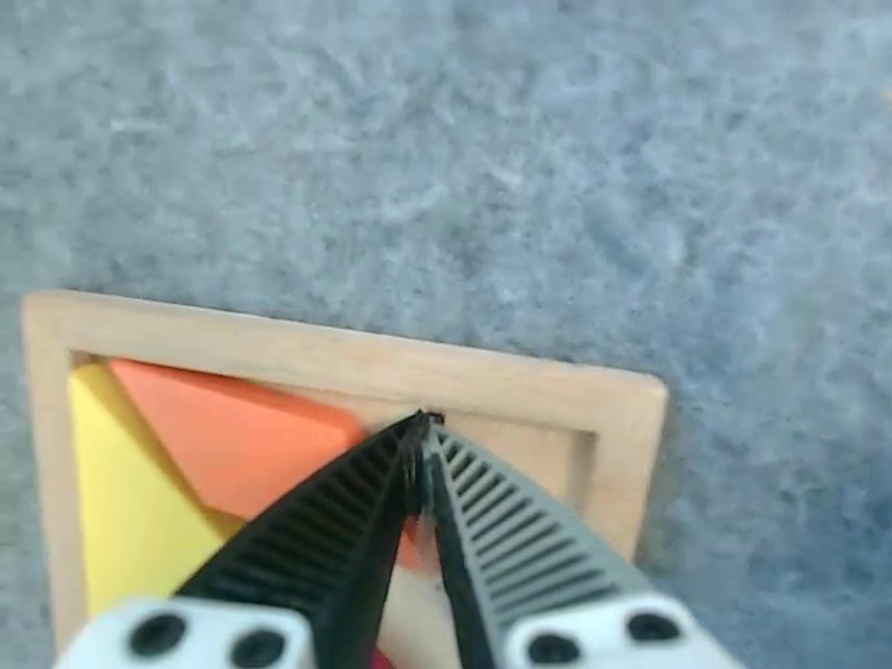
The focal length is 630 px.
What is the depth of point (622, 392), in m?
0.11
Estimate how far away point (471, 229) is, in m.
0.11
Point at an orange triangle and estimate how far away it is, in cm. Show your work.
Pixel: (239, 434)
Edge pixels: (209, 506), (242, 381)
Apparent span = √((242 − 209)² + (506 − 381)²) = 129 px
Actual span ≈ 2.8 cm
Distance = focal length × actual span / apparent span = 630 × 2.8 / 129 = 13.7 cm
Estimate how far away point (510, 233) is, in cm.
11.1
